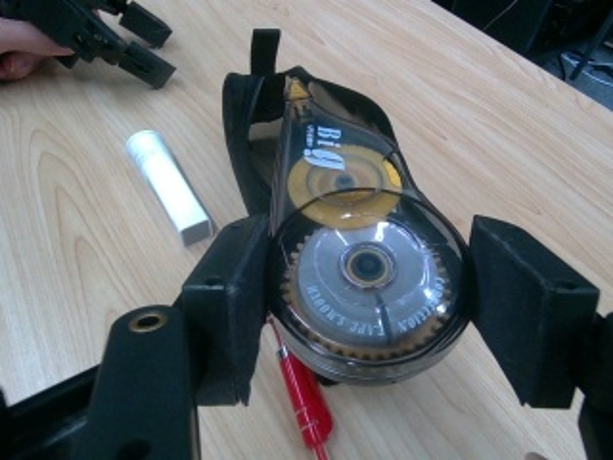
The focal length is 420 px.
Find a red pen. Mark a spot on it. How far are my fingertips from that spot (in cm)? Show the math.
Where the fingertips would meet: pixel (359, 253), depth ≈ 11.2 cm
Red pen: pixel (315, 418), depth ≈ 19.5 cm
Forward = object depth - fingertip depth = 19.5 - 11.2 = 8.3 cm
Right of the fingertips ≈ -1.4 cm
Down from the fingertips ≈ 8.3 cm
Straight-line distance = √(forward² + right² + down²) = √(8.3² + (-1.4)² + 8.3²) = 11.8 cm
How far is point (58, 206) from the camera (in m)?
0.270
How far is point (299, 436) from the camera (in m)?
0.199
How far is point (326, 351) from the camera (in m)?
0.087
